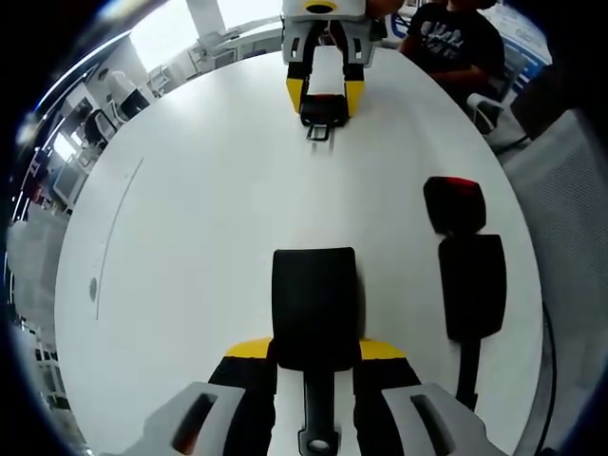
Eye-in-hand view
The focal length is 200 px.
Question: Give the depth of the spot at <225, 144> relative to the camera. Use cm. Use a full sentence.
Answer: The camera is separated from the spot at <225, 144> by 21.1 cm.

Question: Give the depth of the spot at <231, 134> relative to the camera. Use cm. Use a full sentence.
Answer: The camera is separated from the spot at <231, 134> by 21.8 cm.

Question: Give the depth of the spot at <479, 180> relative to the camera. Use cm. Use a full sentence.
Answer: The camera is separated from the spot at <479, 180> by 15.6 cm.

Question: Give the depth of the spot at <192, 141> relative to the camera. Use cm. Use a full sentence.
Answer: The camera is separated from the spot at <192, 141> by 23.1 cm.

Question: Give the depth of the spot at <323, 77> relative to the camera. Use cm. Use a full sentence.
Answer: The camera is separated from the spot at <323, 77> by 25.7 cm.

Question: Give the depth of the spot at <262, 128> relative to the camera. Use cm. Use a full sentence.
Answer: The camera is separated from the spot at <262, 128> by 21.2 cm.

